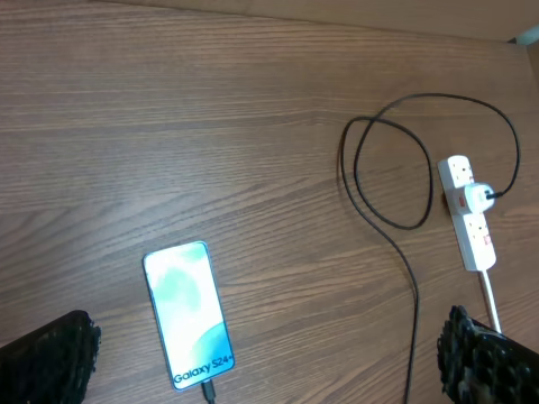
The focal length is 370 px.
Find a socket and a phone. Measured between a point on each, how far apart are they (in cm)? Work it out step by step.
Socket: at (454, 167), depth ≈ 64.9 cm
Phone: at (176, 267), depth ≈ 43.1 cm
Difference in the image plane ≈ 45.8 cm
Depth difference = 64.9 - 43.1 = 21.8 cm
Distance = sqrt(difference in the image plane^2 + depth difference^2) = sqrt(45.8^2 + 21.8^2) = 50.7 cm
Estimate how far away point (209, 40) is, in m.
0.512
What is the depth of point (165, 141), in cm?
45.9
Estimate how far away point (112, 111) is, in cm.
43.8
